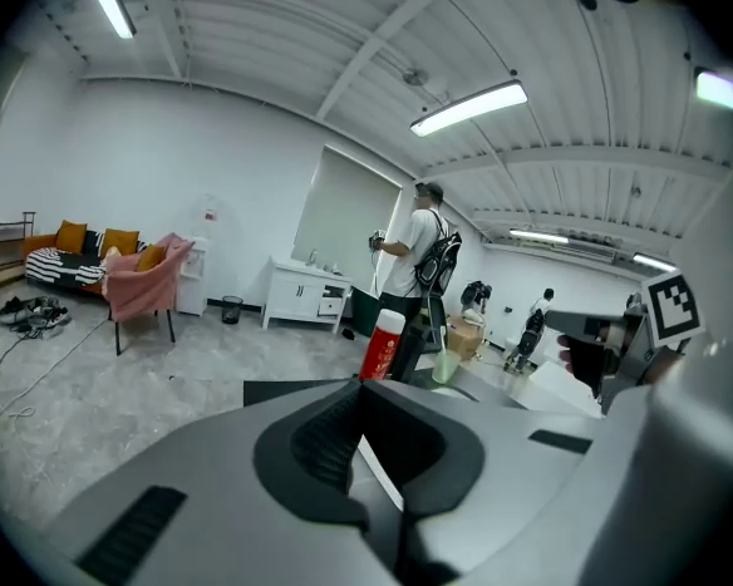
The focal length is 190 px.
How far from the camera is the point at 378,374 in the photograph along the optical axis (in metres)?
0.398

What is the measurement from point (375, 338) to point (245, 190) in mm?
2450

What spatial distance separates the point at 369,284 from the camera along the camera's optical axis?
3.203m

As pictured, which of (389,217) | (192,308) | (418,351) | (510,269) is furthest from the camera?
(510,269)

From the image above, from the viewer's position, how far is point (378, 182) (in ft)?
9.203

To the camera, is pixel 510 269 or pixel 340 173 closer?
pixel 340 173

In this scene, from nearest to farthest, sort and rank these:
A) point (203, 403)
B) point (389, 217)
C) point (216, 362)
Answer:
point (203, 403)
point (216, 362)
point (389, 217)

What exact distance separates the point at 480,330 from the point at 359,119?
142.73 inches

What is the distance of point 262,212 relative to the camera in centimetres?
204.3

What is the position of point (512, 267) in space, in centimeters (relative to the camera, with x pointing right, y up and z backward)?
(374.1, 62.7, -416.9)

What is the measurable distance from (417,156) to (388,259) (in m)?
1.756

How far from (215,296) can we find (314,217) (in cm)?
166.6

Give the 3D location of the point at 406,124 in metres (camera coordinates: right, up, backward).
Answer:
(0.513, 2.100, -1.877)

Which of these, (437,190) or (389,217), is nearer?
(437,190)

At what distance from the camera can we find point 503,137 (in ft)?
4.879

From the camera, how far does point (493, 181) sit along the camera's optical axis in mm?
2409

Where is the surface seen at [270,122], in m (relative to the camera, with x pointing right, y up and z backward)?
(-1.182, 2.140, -1.707)

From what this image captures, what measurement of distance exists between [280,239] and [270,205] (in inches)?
17.64

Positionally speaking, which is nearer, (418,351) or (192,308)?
(418,351)

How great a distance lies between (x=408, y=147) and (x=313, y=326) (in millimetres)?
2952

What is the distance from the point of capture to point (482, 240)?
472.1 centimetres

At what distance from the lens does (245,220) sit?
6.408 ft

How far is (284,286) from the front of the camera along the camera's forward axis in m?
1.995
